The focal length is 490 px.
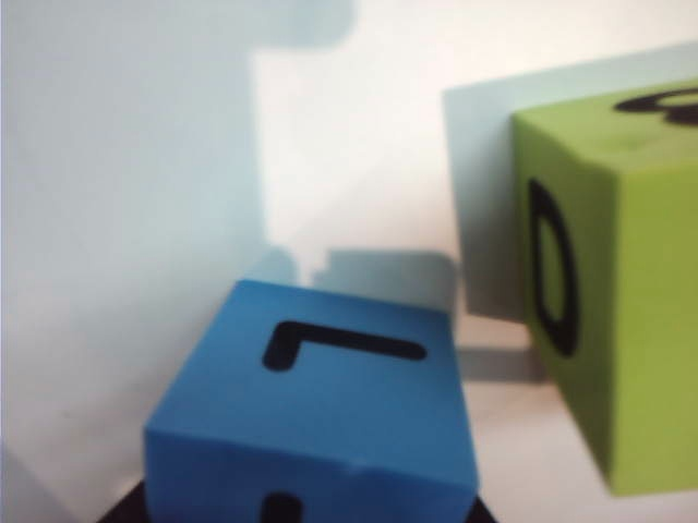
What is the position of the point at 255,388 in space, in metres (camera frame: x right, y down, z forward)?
(-0.016, 0.020, 0.078)

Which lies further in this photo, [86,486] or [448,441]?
[86,486]

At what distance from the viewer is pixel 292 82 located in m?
0.100

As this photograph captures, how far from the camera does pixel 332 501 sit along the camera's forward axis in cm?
6.9

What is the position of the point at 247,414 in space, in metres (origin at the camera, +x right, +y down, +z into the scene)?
(-0.016, 0.022, 0.072)

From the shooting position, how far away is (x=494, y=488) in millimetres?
144

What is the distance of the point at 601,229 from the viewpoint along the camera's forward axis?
0.203 feet

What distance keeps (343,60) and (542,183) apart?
1.79 inches

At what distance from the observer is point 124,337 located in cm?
12.6

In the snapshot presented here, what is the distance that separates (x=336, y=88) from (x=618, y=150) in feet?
0.187

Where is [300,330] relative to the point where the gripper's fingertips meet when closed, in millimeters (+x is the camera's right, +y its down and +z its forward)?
(-2, -24, 4)

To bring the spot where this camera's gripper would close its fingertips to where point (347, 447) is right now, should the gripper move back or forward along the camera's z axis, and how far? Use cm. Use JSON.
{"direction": "back", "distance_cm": 2.6}

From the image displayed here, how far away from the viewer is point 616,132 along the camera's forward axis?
7.0 centimetres

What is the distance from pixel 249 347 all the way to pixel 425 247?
0.154 ft

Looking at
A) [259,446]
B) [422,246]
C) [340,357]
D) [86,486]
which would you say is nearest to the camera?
[259,446]

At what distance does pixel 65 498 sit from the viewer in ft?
0.491

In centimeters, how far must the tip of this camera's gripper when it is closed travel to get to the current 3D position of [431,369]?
2.9

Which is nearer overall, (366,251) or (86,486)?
(366,251)

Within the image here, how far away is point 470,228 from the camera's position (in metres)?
0.111

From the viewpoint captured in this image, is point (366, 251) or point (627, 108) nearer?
point (627, 108)

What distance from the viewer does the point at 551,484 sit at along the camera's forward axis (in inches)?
5.63

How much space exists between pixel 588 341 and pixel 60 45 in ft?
0.363

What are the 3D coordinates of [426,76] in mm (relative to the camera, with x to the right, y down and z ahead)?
(14, -37, 98)

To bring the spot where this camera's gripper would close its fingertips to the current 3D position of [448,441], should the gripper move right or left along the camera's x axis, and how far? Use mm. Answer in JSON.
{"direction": "right", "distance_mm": 23}

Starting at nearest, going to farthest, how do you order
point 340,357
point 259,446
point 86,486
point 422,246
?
point 259,446 → point 340,357 → point 422,246 → point 86,486

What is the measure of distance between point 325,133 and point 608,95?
5.6 centimetres
